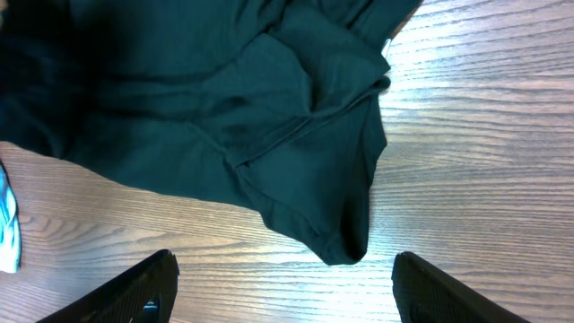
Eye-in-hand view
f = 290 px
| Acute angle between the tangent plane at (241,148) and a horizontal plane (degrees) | 24° |
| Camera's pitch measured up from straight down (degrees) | 21° |
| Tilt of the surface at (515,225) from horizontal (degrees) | 0° |
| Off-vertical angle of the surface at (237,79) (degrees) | 71° |
